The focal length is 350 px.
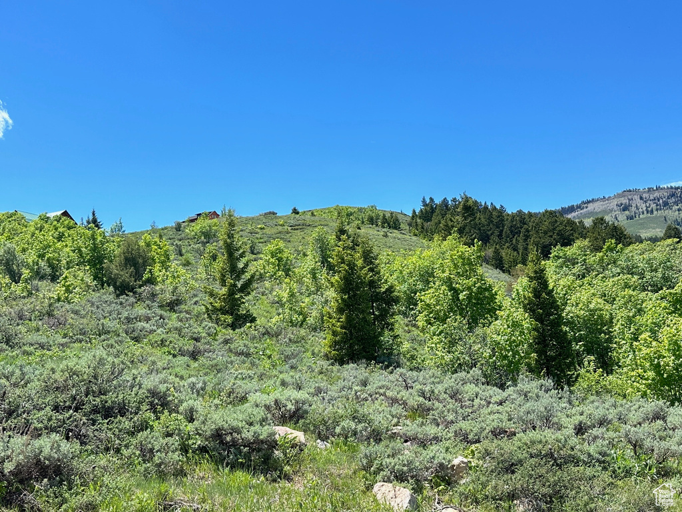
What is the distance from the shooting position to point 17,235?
40688 mm

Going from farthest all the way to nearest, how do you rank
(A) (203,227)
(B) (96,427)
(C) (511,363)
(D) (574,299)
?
(A) (203,227) → (D) (574,299) → (C) (511,363) → (B) (96,427)

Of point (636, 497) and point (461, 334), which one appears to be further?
point (461, 334)

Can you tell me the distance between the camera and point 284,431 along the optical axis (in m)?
6.69

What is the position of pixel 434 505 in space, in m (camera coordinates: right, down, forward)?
(1.37, 3.64, 5.12)

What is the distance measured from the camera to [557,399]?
31.9ft

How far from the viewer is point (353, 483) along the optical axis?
5418 millimetres

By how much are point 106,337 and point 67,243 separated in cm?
2555

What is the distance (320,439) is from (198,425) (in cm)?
240

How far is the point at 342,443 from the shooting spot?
680 cm

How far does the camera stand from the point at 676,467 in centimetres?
574

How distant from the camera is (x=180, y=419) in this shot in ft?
21.3

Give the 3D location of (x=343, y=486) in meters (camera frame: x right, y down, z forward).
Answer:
(0.04, 3.51, 5.34)

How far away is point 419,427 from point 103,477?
5.63 m

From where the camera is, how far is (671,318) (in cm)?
1791

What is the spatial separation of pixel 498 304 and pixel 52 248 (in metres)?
39.5

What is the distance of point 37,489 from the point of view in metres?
4.51

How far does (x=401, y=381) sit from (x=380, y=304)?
33.4 feet

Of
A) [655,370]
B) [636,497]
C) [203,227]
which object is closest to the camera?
[636,497]

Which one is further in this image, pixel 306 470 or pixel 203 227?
pixel 203 227

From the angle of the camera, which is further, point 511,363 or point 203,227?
point 203,227

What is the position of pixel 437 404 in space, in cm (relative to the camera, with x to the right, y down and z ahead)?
(248, 381, 901)

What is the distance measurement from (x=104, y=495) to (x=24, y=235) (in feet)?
158
